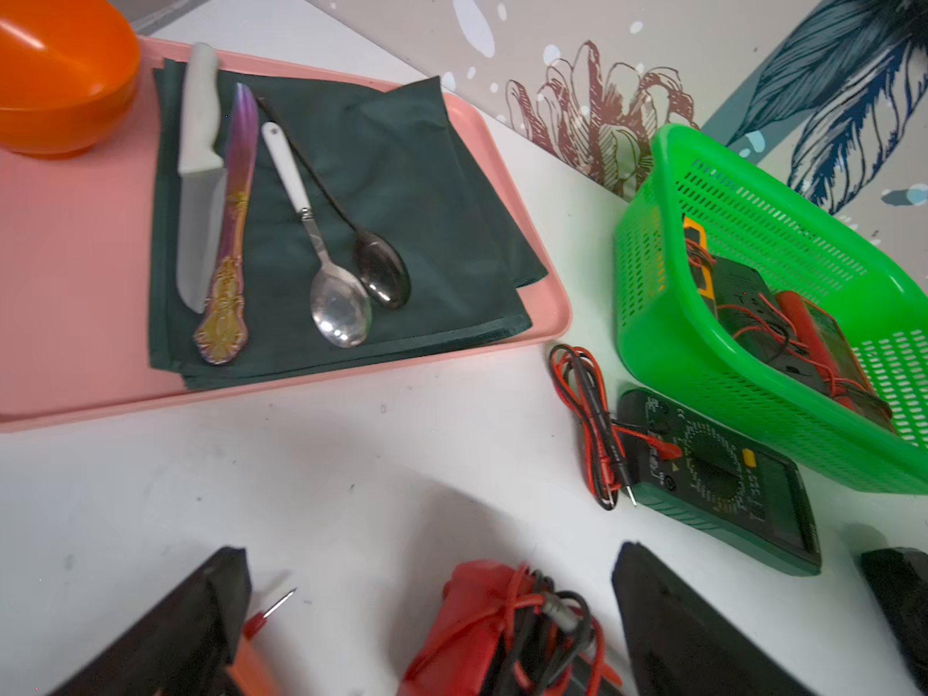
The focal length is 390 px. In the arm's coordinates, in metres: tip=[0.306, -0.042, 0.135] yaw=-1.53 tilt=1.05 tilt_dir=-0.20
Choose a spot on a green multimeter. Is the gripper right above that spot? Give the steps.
Green multimeter: at (727, 475)
Spot straight below the gripper: (338, 573)
Gap right in the image: about 0.274 m
Gap up in the image: about 0.058 m
Image right, in the arm's axes = (cos(yaw), sin(yaw)) = (cos(-1.53), sin(-1.53)) = (0.041, -0.999)
Image up, in the arm's axes = (-sin(yaw), cos(yaw)) = (0.999, 0.041)
Move = gap right * image right + gap up * image up = 0.274 * (0.041, -0.999) + 0.058 * (0.999, 0.041) = (0.069, -0.271) m
Goal = tip + move = (0.306, -0.042) + (0.069, -0.271) = (0.375, -0.313) m
Distance to move = sqrt(0.069^2 + (-0.271)^2) = 0.280 m
Lined up (within 0.02 m)? 0.280 >= 0.02, so no
